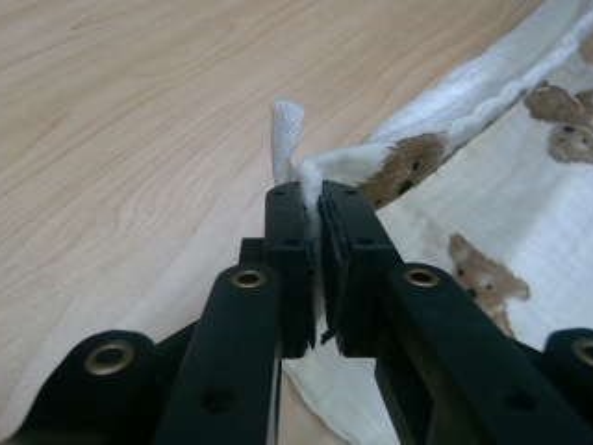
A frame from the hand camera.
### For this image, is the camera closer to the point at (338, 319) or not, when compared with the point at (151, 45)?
yes

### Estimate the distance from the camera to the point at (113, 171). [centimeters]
It's about 20 centimetres away.

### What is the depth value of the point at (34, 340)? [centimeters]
Around 16 centimetres.

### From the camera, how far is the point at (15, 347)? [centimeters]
Estimated at 15 centimetres.

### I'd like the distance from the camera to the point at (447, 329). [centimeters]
Around 6 centimetres.

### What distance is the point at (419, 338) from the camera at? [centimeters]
Estimated at 6 centimetres.

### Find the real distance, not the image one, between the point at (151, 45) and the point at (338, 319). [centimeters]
Looks like 23 centimetres.

